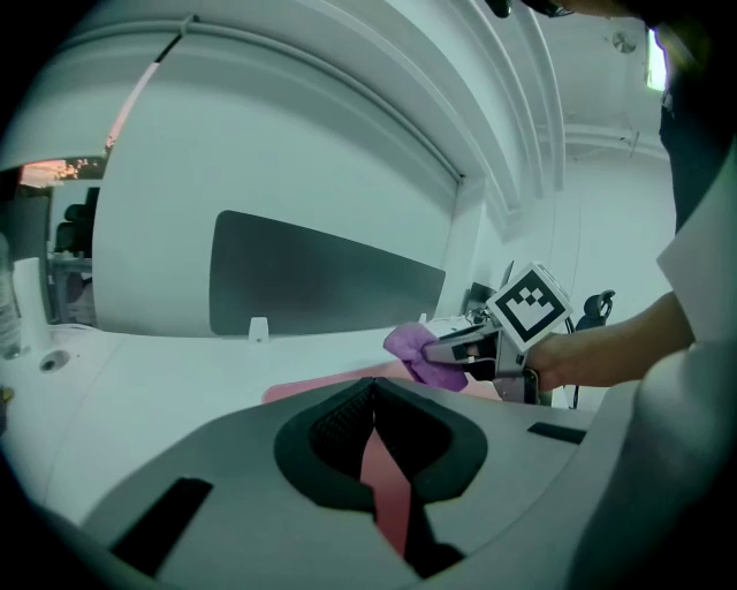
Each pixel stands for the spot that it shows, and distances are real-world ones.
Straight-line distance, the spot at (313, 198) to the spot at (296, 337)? 47.9 centimeters
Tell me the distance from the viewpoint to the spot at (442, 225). 109.1 centimeters
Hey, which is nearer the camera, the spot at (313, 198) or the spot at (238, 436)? The spot at (238, 436)
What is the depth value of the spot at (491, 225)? 124.3 centimeters
